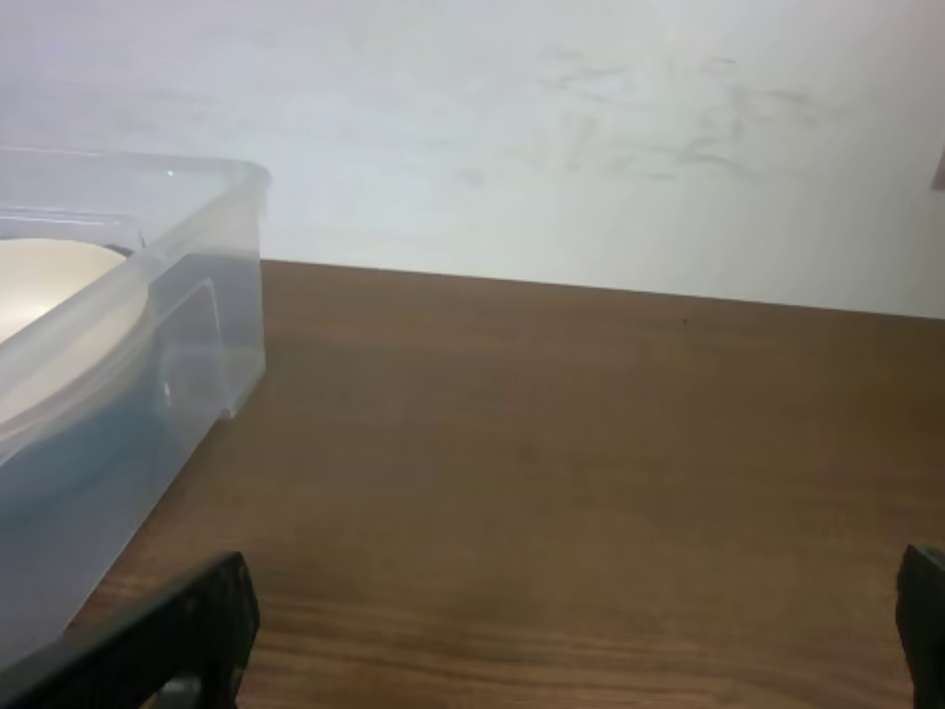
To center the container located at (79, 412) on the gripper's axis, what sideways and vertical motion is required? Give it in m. Move the gripper 0.20 m to the left and 0.06 m down.
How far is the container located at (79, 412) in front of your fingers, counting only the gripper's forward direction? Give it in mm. About 149 mm along the axis.
